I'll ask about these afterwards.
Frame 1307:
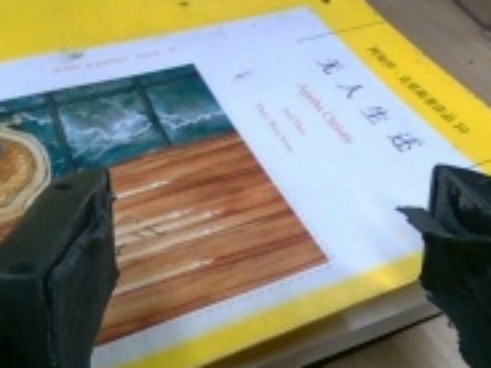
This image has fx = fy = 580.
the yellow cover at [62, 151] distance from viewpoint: 5.8 in.
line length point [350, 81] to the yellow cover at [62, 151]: 3.4 in.
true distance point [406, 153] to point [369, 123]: 0.5 in.
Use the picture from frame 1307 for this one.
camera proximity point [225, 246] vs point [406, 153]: Point [225, 246].
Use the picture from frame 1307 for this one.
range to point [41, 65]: 6.4 in.
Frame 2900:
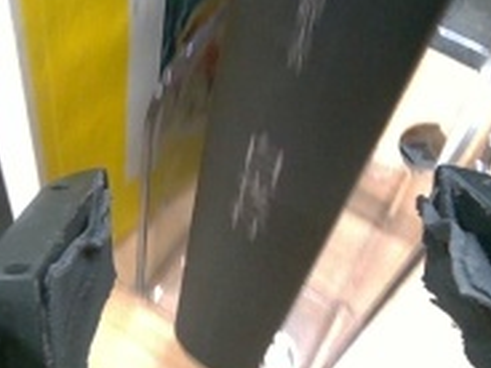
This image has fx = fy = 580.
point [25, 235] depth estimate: 3.0 in.
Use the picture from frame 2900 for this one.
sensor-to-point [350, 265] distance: 10.7 in.
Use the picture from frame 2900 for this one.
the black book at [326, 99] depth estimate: 4.7 in.
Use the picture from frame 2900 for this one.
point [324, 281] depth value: 10.4 in.
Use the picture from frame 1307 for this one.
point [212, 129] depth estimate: 6.2 in.
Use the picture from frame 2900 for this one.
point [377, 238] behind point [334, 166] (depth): 5.9 in.
